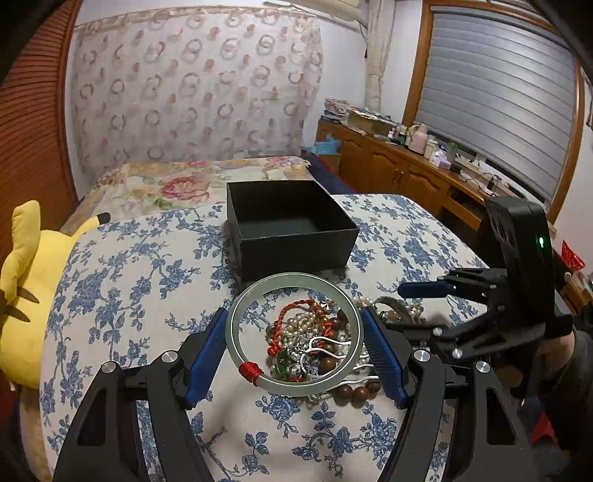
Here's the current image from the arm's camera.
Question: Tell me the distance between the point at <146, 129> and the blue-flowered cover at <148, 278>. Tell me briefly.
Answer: ~1.94 m

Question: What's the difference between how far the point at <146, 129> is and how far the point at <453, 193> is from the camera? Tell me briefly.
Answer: Something like 0.27 m.

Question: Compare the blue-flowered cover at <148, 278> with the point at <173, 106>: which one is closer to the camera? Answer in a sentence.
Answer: The blue-flowered cover at <148, 278> sits closer.

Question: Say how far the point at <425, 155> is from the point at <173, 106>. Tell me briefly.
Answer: About 2.05 m apart.

